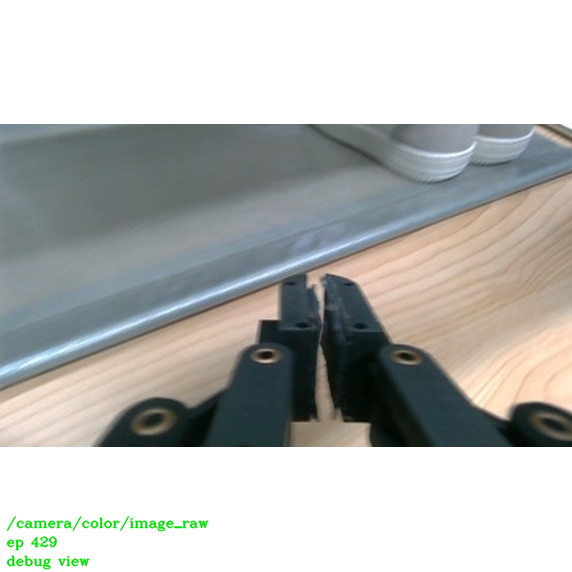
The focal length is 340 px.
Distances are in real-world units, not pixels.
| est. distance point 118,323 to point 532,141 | 363 millimeters |
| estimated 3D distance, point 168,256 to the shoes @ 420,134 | 185 millimeters |
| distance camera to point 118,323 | 164 millimeters |
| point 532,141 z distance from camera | 301 millimeters |
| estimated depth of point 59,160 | 246 millimeters |
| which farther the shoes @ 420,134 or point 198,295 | The shoes @ 420,134 |
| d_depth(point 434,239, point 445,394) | 163 millimeters |
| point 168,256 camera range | 195 millimeters |
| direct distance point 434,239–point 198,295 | 151 millimeters |
